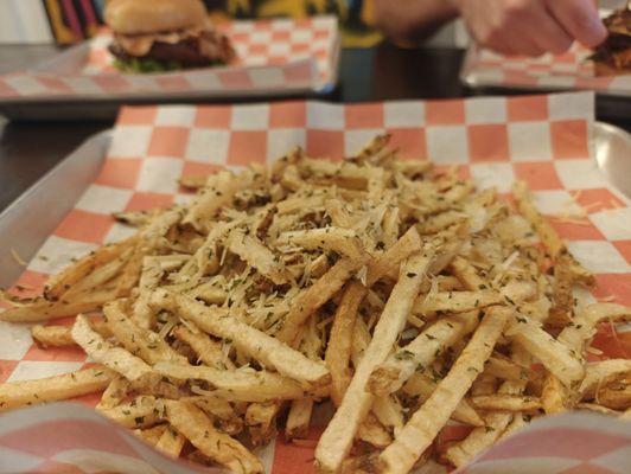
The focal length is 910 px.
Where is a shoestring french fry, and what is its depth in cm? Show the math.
Location: (246, 338)
Opposite edges: (155, 293), (326, 380)
Size in the image = √((326 - 155)² + (380 - 293)²) = 192 px
True size ≈ 7.5 cm
Depth = focal length × true size / size in the image = 910 × 7.5 / 192 = 35.5 cm
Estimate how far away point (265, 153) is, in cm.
52.2
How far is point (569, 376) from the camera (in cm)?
35.1
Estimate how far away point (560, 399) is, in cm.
34.9
